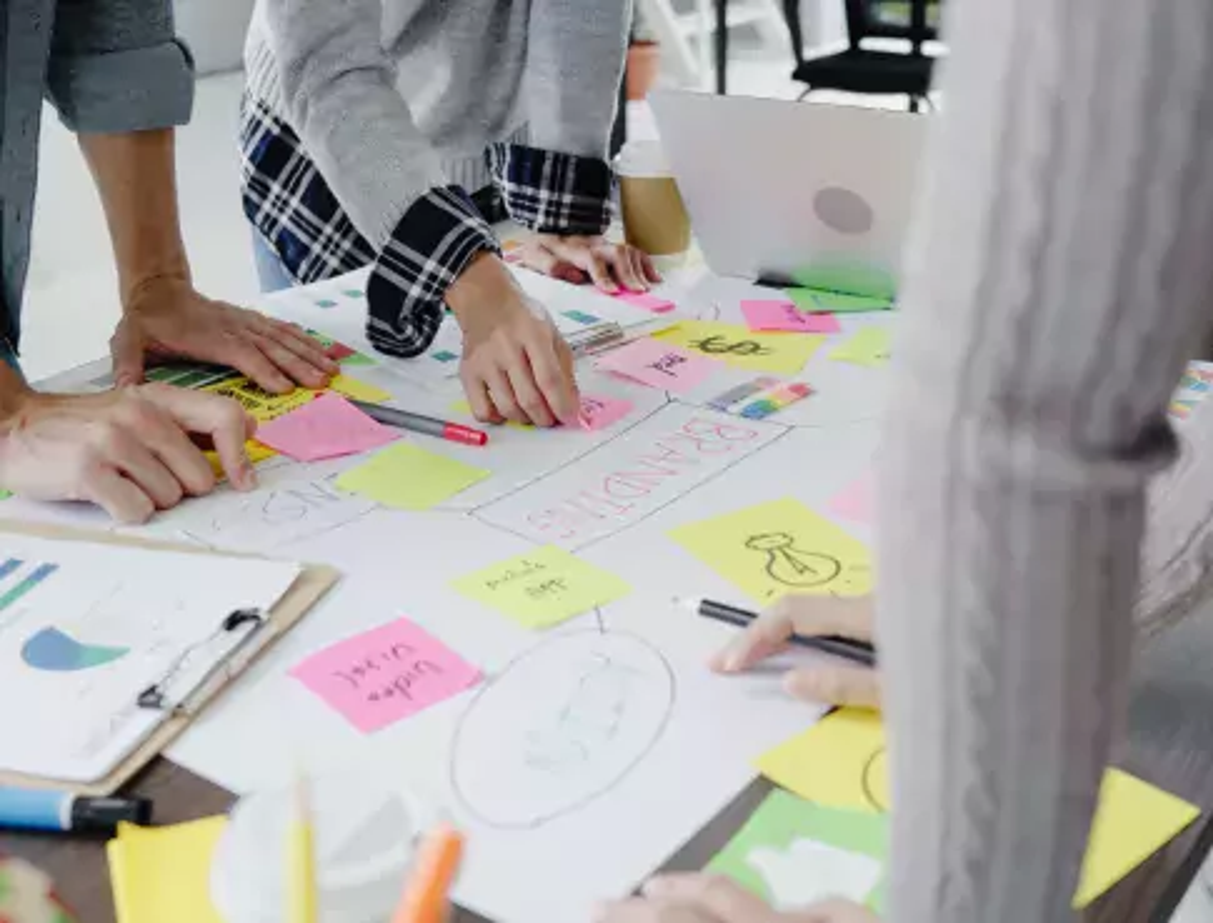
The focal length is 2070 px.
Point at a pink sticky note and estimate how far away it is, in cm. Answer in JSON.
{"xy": [386, 674], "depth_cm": 106.3}
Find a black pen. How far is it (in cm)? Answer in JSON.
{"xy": [801, 641], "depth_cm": 106.8}
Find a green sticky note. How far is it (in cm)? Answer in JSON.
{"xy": [809, 854], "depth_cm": 93.8}
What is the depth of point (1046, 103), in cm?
66.7
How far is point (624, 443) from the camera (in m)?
1.341
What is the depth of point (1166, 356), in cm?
68.0
